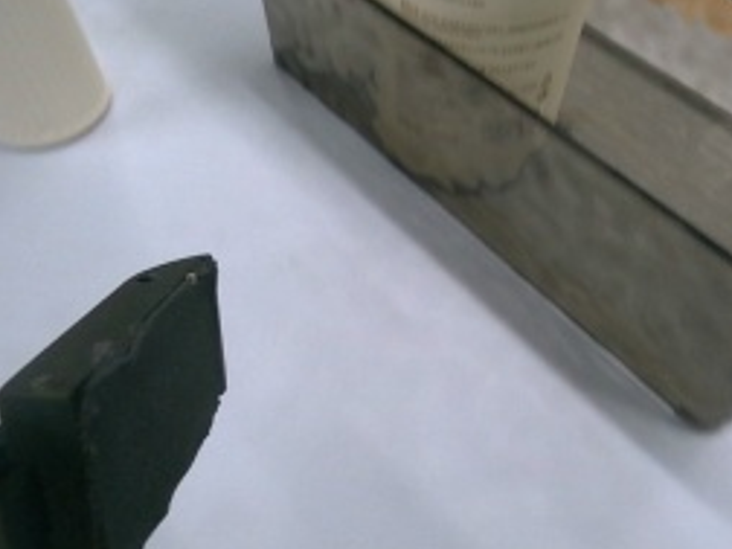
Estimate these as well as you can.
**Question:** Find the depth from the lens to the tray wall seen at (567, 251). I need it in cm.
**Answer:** 20 centimeters

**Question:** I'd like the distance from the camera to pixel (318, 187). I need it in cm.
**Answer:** 27 centimeters

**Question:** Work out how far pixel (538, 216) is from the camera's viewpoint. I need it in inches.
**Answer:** 8 inches

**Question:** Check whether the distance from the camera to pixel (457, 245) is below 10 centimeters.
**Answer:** No

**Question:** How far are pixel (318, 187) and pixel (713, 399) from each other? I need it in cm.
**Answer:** 17 centimeters

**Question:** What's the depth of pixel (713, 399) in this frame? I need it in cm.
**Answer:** 19 centimeters

